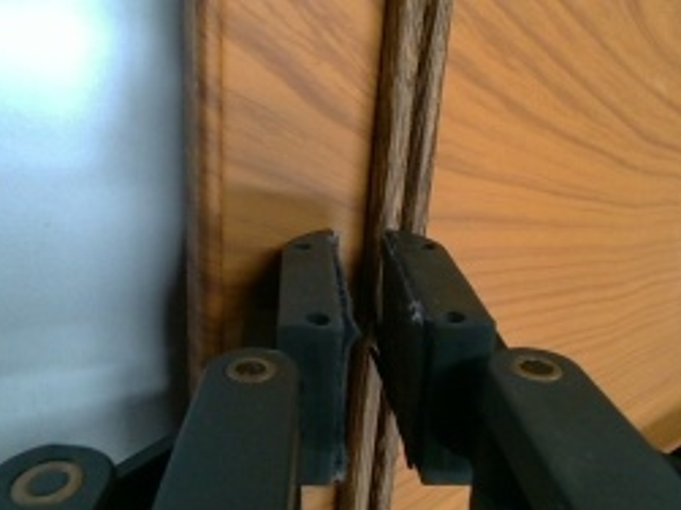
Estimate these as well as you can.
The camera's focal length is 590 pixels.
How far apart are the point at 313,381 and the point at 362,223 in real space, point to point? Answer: 3.5 cm.
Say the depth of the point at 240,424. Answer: 6.1 cm.
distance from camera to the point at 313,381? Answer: 7.5 cm.
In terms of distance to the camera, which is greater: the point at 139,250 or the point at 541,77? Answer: The point at 541,77.
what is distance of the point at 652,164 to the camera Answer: 18.4 cm.
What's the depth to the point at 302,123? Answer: 9.9 cm.
